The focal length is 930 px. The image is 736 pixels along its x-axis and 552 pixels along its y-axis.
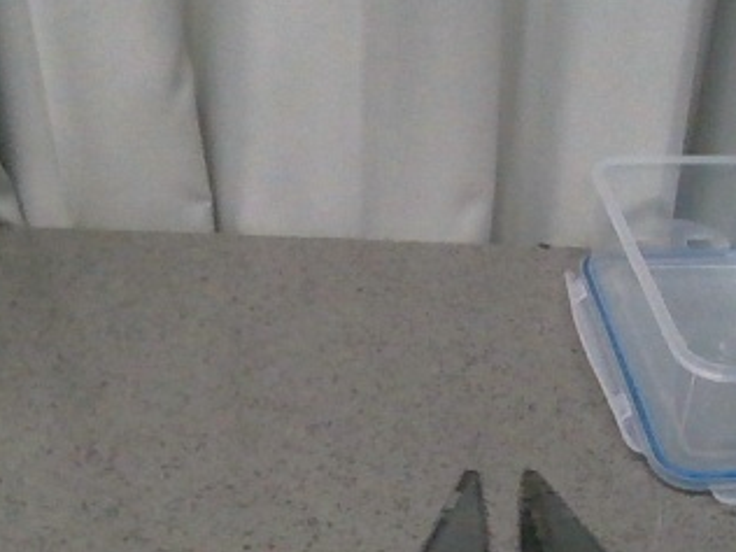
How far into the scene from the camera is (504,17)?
0.562 meters

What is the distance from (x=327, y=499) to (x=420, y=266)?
0.215 metres

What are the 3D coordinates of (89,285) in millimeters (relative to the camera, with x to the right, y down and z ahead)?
(-181, 6, 611)

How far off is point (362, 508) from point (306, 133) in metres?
0.267

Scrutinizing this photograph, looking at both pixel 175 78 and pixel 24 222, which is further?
pixel 24 222

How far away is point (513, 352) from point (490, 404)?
4.8cm

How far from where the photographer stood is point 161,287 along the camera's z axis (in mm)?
605

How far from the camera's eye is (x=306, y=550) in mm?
414

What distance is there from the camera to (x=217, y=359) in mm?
536

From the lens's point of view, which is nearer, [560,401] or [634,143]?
[560,401]

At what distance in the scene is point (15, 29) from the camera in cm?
59.5

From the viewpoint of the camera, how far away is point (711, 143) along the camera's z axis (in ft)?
2.018

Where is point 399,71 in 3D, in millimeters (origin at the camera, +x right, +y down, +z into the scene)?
(20, -126, 570)

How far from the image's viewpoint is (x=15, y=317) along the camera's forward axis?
583 mm

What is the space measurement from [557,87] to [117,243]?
32.0 cm

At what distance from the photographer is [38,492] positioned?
1.482 ft

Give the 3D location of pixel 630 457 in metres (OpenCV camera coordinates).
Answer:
(0.131, 0.091, 0.457)

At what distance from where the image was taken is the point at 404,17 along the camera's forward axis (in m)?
0.551

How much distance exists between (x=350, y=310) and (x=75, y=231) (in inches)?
9.07

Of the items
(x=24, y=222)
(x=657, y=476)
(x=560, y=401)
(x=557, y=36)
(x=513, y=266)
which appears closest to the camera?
(x=657, y=476)

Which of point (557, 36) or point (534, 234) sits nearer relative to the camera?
point (557, 36)

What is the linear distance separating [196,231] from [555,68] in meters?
0.270

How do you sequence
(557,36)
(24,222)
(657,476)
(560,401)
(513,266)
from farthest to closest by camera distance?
(24,222), (513,266), (557,36), (560,401), (657,476)
